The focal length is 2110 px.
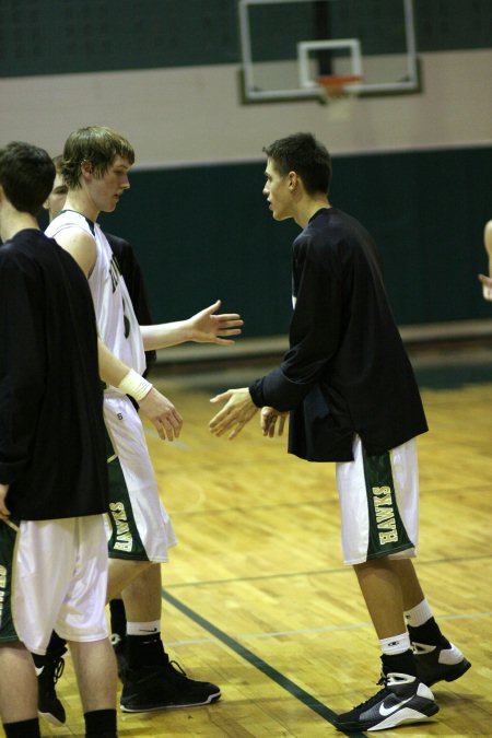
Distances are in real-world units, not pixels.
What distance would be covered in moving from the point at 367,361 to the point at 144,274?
72.1 ft

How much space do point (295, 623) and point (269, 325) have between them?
20665 millimetres

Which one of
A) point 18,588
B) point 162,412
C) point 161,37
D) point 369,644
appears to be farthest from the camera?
point 161,37

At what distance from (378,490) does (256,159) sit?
2279 cm

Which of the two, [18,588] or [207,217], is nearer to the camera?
[18,588]

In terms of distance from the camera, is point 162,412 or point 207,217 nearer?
point 162,412

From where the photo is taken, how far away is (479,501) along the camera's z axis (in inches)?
514

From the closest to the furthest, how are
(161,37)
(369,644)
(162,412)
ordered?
(162,412), (369,644), (161,37)

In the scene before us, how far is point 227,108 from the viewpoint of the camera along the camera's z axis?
95.5 feet

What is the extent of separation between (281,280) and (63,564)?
2387 centimetres

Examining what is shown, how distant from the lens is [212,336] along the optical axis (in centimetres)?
801

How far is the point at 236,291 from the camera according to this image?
29465mm

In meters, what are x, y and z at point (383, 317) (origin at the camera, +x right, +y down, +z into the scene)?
(0.44, -0.16, 6.74)

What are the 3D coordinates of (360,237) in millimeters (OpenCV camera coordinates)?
(368, -423, 6789)

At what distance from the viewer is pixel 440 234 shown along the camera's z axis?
30444mm

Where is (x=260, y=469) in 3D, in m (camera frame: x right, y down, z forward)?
(0.11, 0.76, 15.81)

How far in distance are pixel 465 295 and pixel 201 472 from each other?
15.2 metres

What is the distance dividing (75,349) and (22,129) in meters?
22.8

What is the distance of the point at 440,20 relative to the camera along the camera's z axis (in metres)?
29.8

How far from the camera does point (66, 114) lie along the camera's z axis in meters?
28.2

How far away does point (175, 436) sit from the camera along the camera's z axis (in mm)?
6884

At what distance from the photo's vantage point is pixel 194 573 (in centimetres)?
1062
